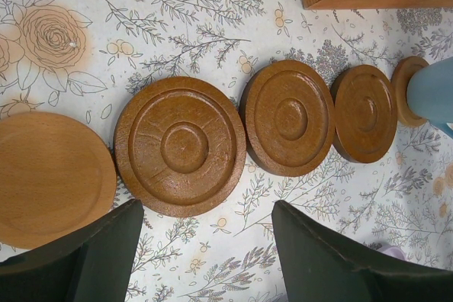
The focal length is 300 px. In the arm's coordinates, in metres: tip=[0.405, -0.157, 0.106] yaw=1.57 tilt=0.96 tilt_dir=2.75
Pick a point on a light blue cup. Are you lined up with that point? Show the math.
Light blue cup: at (435, 88)
Where the gripper would land if lowered vertically: (155, 192)
Offset right in the picture ≈ 0.309 m
Offset up in the picture ≈ 0.105 m
Picture right, in the arm's axes = (cos(yaw), sin(yaw)) = (cos(1.57), sin(1.57)) = (0.001, 1.000)
Picture up, in the arm's axes = (-sin(yaw), cos(yaw)) = (-1.000, 0.001)
Move = offset right × picture right + offset up × picture up = 0.309 × (0.001, 1.000) + 0.105 × (-1.000, 0.001) = (-0.105, 0.309) m
New position = tip + move = (0.405, -0.157) + (-0.105, 0.309) = (0.300, 0.152) m
Distance to move = √((-0.105)² + 0.309²) = 0.326 m
Lined up (within 0.02 m)? 0.326 ≥ 0.02, so no
